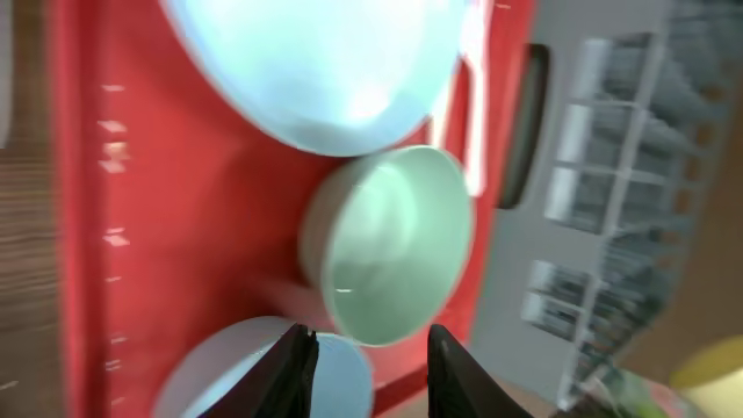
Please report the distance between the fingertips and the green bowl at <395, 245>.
Around 17cm, I'd say.

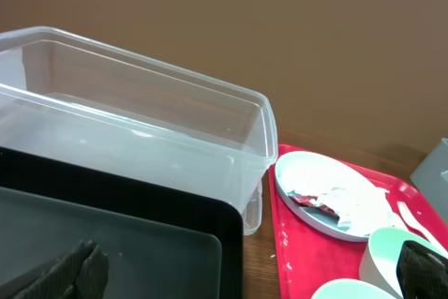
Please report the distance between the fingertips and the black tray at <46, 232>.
Around 24cm, I'd say.

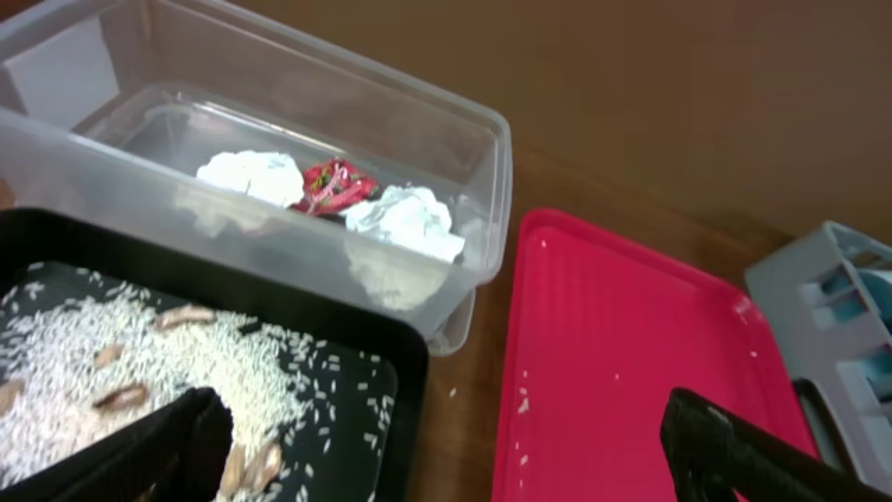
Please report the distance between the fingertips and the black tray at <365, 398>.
Around 22cm, I'd say.

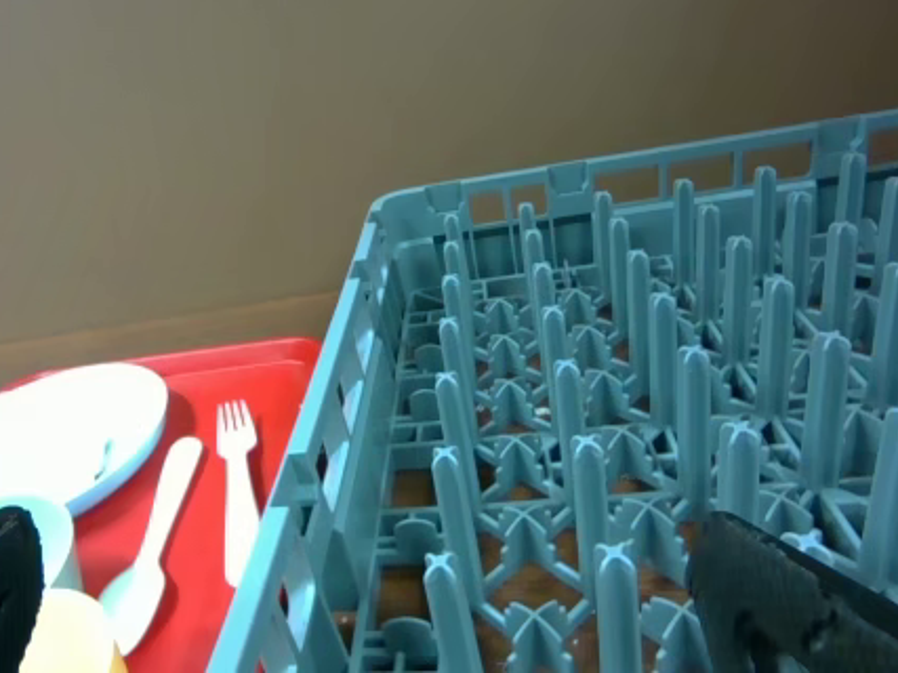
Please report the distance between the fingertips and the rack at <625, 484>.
Around 28cm, I'd say.

